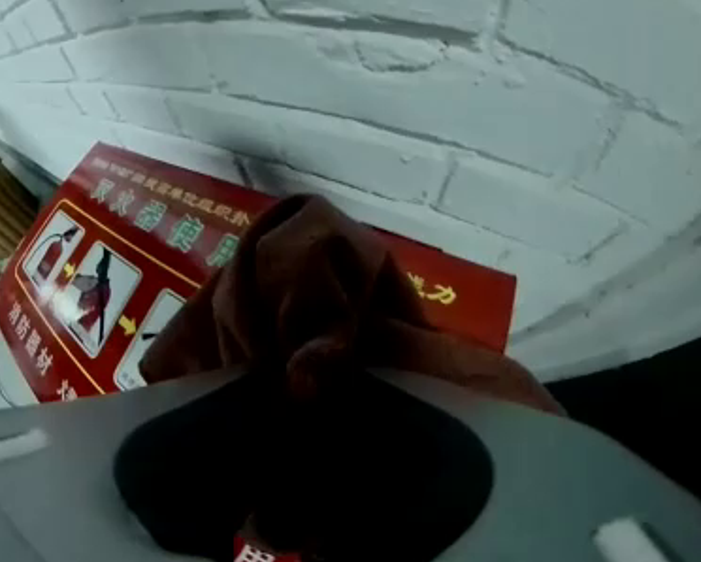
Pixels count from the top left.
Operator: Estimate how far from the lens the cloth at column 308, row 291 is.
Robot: 10.3 cm
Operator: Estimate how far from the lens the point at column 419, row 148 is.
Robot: 15.8 cm
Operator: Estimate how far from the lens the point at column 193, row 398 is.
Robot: 7.2 cm
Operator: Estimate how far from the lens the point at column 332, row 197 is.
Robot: 23.3 cm
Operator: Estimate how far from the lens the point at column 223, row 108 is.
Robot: 17.9 cm
